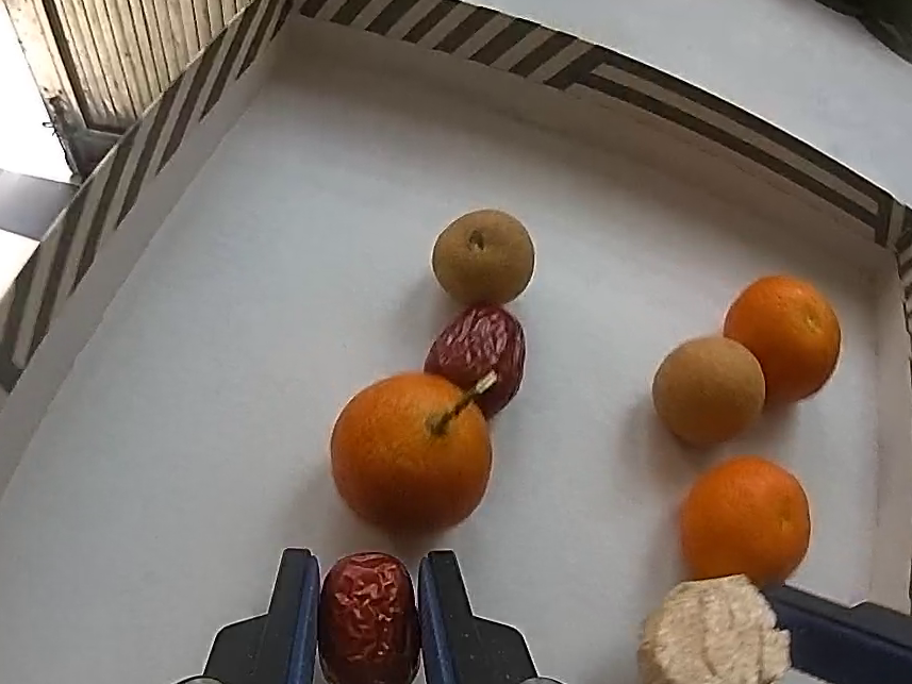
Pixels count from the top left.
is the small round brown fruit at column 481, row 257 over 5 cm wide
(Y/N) N
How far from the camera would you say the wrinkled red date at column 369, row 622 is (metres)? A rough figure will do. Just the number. 0.11
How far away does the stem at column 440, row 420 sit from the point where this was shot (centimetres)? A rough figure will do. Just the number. 12
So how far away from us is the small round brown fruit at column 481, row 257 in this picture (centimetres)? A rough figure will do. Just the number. 14
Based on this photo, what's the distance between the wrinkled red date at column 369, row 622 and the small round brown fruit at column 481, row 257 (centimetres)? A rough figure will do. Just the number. 8
